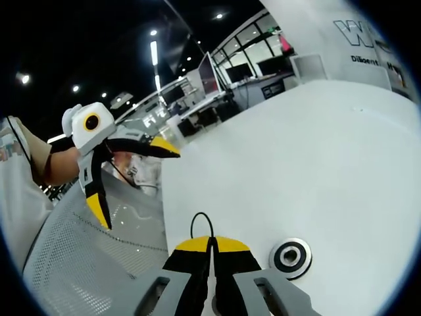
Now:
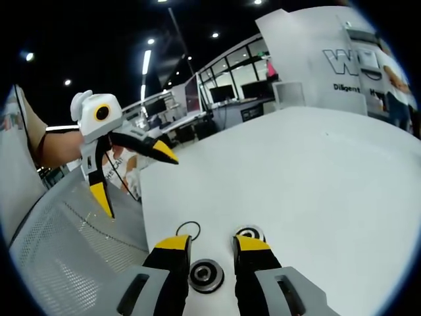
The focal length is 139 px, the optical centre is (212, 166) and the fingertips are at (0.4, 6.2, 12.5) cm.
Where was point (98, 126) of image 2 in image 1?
[91, 137]
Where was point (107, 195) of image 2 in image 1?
[104, 205]
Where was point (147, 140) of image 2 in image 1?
[143, 139]
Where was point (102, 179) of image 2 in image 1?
[98, 189]
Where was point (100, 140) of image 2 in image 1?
[96, 150]
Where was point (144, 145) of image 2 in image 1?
[141, 144]
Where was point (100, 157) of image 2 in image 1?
[99, 166]
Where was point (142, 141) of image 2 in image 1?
[138, 141]
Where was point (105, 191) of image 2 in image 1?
[101, 202]
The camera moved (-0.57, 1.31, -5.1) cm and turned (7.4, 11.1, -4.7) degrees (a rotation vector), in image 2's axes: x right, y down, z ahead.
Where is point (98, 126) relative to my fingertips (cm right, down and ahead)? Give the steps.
In image 1: (91, 137)
Lens distortion: too large to triangulate
Estimated depth ≈ 14.9 cm
Right of the camera ≈ -16.9 cm
Down from the camera ≈ -5.9 cm
Offset = (right, down, depth) - fingertips = (-16.9, -5.9, 14.9) - (0.4, 6.2, 12.5) = (-17.3, -12.1, 2.4) cm
Between the fingers? no
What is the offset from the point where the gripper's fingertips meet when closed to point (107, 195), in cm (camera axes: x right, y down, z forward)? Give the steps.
In image 1: (104, 205)
Lens distortion: too large to triangulate
Estimated depth ≈ 13.4 cm
Right of the camera ≈ -12.9 cm
Down from the camera ≈ 3.5 cm
Offset = (right, down, depth) - fingertips = (-12.9, 3.5, 13.4) - (0.4, 6.2, 12.5) = (-13.3, -2.7, 0.9) cm
Between the fingers? no
